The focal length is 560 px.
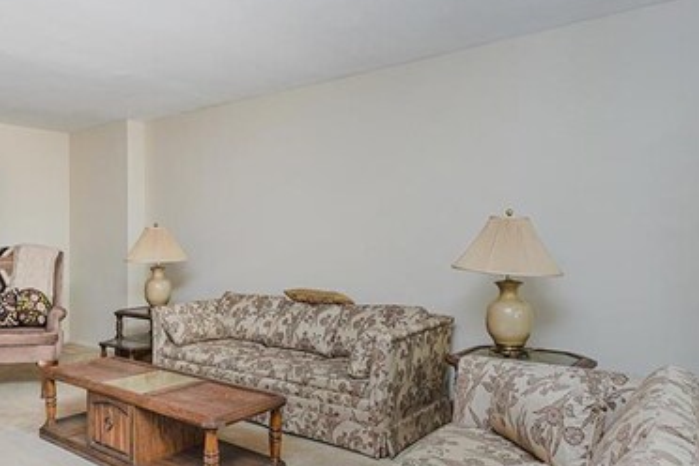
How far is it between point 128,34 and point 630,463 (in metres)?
3.17

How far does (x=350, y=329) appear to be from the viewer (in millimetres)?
3801

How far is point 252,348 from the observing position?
154 inches

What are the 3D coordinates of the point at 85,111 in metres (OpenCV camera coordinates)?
(-2.50, -1.15, 4.98)

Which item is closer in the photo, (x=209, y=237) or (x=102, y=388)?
(x=102, y=388)

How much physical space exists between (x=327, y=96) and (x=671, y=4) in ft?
7.00

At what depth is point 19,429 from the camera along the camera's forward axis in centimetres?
319

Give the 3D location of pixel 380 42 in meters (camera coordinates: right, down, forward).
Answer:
(0.17, -1.18, 3.58)

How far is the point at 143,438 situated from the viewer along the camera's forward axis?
8.91 feet

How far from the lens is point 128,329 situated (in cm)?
502

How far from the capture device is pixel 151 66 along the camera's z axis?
3784 mm

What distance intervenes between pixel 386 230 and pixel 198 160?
2063 mm

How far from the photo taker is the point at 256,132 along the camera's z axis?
4747mm

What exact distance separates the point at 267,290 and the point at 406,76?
200cm

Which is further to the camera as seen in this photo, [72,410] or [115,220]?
[115,220]

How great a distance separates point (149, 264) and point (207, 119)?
1462mm

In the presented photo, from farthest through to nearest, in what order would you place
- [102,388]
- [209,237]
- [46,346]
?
[209,237]
[46,346]
[102,388]

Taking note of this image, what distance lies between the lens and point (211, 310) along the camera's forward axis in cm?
427

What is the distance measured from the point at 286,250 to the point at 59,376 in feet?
6.83

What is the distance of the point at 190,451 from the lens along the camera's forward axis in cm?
290

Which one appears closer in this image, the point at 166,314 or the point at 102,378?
the point at 102,378

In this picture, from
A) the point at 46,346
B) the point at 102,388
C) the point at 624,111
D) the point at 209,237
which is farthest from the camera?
the point at 209,237

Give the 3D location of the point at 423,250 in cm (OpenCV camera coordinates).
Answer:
(47, 12, 394)
